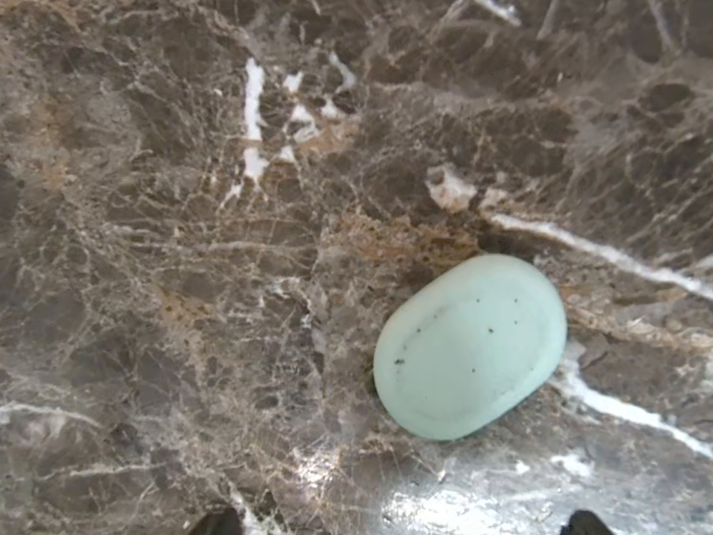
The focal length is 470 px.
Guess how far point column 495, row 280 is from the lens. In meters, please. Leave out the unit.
0.13
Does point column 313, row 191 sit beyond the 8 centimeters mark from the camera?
Yes.
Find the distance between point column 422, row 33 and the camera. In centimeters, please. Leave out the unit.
16
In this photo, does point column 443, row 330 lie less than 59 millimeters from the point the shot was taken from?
No.
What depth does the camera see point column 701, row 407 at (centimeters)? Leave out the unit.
14
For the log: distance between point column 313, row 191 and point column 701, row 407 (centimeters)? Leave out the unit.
14
